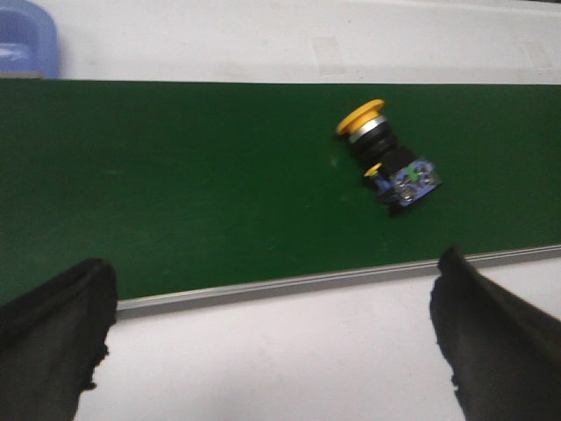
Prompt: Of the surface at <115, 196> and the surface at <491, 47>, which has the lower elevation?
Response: the surface at <491, 47>

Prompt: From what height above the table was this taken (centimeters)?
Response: 33.3 centimetres

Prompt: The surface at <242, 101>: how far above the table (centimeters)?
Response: 6.6 centimetres

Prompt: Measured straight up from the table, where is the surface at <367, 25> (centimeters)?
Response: 0.0 centimetres

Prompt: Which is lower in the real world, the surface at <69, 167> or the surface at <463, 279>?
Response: the surface at <69, 167>

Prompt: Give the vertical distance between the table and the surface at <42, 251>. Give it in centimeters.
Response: 6.6 centimetres

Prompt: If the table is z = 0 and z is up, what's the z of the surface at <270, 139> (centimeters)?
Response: 6.4 centimetres

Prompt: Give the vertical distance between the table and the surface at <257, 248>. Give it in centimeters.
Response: 6.4 centimetres

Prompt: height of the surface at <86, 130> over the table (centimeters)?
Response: 6.7 centimetres

